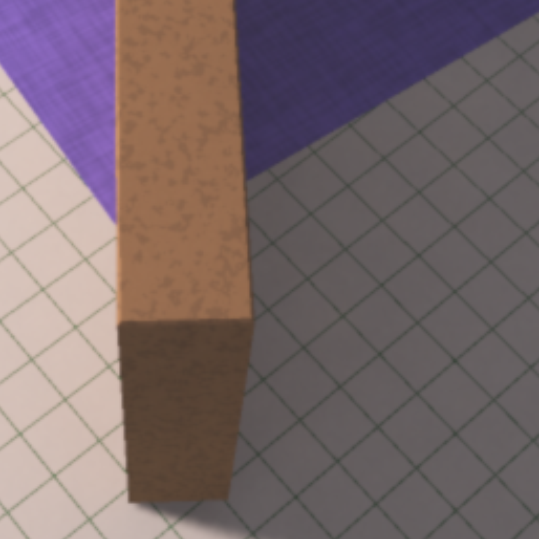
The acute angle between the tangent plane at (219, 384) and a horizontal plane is 90°.
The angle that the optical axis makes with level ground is 64°.
